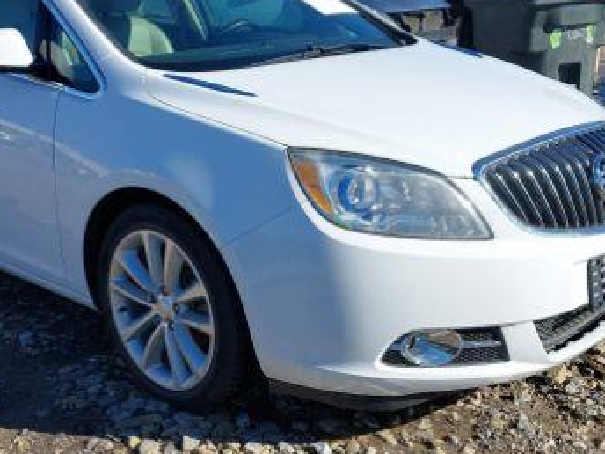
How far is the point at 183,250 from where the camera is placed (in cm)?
309

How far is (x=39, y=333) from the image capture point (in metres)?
4.05

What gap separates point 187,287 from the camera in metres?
3.21

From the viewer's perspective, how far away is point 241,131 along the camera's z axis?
294 centimetres

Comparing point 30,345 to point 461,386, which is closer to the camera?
point 461,386

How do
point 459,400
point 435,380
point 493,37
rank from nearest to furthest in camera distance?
1. point 435,380
2. point 459,400
3. point 493,37

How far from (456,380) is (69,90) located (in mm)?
1695

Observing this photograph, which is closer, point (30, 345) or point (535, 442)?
point (535, 442)

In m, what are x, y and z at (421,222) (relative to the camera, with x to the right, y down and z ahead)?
(0.34, -0.01, 2.81)

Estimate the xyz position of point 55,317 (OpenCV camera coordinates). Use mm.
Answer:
(-1094, 401, 4209)

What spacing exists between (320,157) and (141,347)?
1082mm

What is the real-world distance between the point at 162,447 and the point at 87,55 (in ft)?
4.62

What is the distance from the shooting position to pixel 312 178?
281 cm

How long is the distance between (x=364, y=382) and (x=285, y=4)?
6.50 ft

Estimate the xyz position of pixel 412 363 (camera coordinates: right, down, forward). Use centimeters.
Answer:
(33, 41, 289)

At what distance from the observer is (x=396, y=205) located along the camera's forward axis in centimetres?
282

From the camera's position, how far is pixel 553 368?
330cm

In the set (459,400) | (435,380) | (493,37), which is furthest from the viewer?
(493,37)

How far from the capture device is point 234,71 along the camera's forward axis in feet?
11.1

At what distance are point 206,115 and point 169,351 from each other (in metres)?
0.85

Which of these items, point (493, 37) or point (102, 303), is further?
point (493, 37)

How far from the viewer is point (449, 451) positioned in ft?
10.2

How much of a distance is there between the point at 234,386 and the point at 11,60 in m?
1.44
